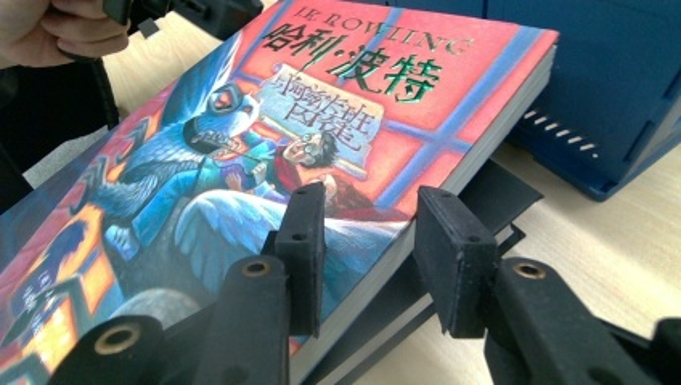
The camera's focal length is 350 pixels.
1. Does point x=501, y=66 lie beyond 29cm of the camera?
Nope.
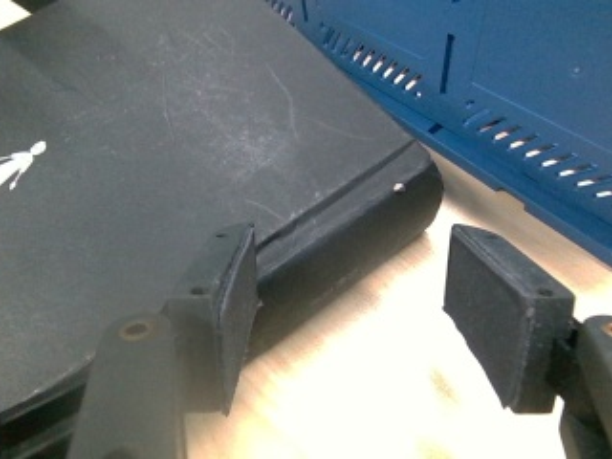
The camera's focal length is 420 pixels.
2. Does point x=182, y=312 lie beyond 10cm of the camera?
Nope.
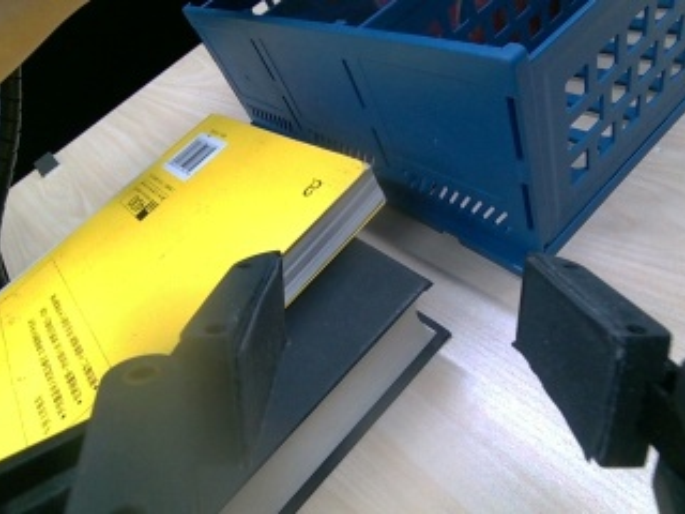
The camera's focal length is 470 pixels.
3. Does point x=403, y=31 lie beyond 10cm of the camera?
Yep.
